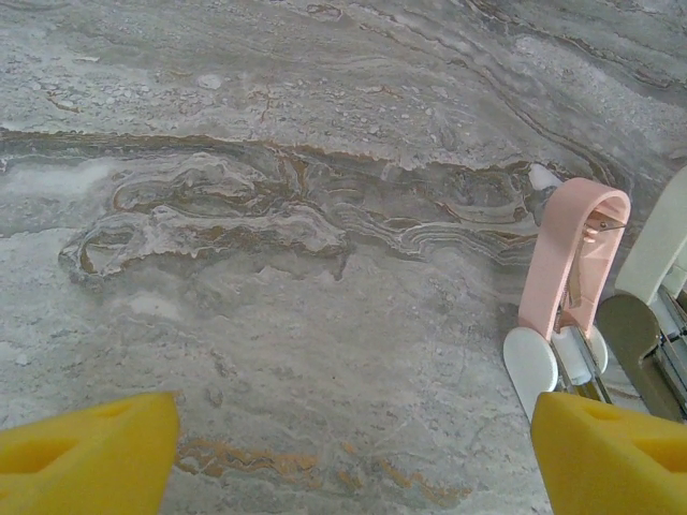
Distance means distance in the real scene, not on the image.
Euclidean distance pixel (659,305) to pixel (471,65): 17 centimeters
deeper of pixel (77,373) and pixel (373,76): Pixel (373,76)
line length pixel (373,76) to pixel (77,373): 20 centimeters
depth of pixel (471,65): 26 centimeters
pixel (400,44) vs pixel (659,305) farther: Pixel (400,44)
